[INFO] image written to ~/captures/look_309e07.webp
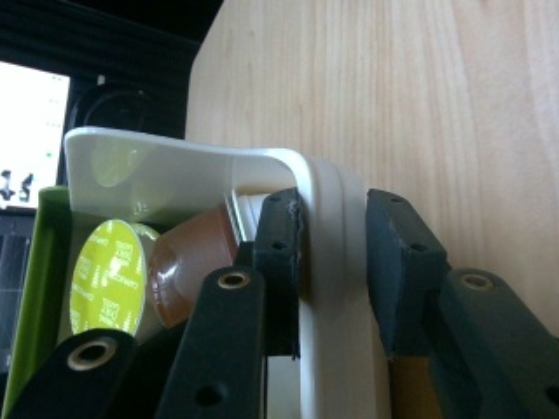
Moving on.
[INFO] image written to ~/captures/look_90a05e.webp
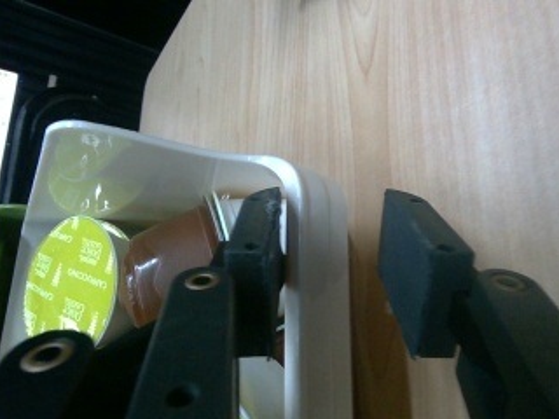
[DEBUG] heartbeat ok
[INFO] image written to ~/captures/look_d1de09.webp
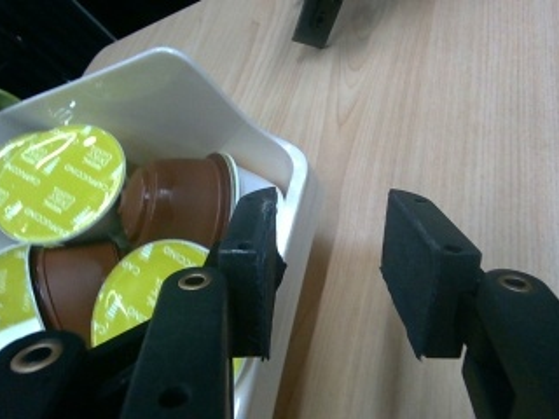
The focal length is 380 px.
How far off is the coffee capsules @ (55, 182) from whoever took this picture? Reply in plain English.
Seen from the camera, the coffee capsules @ (55, 182) lie at a depth of 15.3cm.
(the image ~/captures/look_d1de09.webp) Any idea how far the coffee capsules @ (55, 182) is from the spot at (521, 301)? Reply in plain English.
The spot at (521, 301) lies at a distance from the coffee capsules @ (55, 182) of about 16.0cm.
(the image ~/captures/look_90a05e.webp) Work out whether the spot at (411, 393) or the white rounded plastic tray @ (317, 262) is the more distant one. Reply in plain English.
Between the spot at (411, 393) and the white rounded plastic tray @ (317, 262), the more distant from the lens is the spot at (411, 393).
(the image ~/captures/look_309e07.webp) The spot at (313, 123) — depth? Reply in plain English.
Along the camera's viewing axis, the spot at (313, 123) is 22.7cm out.
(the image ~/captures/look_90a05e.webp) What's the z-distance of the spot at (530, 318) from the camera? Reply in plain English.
The distance between the lens and the spot at (530, 318) is 5.8cm.
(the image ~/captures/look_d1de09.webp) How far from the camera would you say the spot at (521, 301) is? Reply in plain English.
Relative to the camera, the spot at (521, 301) sits at a depth of 6.3cm.
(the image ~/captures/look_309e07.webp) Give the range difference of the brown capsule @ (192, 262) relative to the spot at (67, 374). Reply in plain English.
Depth-wise, the brown capsule @ (192, 262) exceeds the spot at (67, 374) by 5.1cm.
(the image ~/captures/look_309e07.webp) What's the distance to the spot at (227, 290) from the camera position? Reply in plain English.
The camera sees the spot at (227, 290) at a depth of 6.8cm.
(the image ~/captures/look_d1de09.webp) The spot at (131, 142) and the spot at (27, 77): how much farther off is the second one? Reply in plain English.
The range offset of the spot at (27, 77) beyond the spot at (131, 142) is 74.9cm.
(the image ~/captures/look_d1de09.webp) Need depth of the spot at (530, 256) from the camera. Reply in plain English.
The spot at (530, 256) appears at a camera distance of 13.9cm.
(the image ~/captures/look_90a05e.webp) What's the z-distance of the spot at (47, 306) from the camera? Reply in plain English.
The camera depth at the spot at (47, 306) is 14.4cm.
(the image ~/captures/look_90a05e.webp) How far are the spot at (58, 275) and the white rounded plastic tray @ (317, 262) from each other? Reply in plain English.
The spot at (58, 275) and the white rounded plastic tray @ (317, 262) sit about 10.8cm from each other.
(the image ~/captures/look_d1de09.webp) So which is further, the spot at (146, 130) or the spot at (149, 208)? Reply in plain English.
Between the spot at (146, 130) and the spot at (149, 208), the object deeper in the scene is the spot at (146, 130).
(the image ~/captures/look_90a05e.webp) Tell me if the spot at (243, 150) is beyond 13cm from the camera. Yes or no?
yes
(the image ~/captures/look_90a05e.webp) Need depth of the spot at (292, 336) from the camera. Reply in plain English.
The spot at (292, 336) has a depth from the camera of 8.5cm.
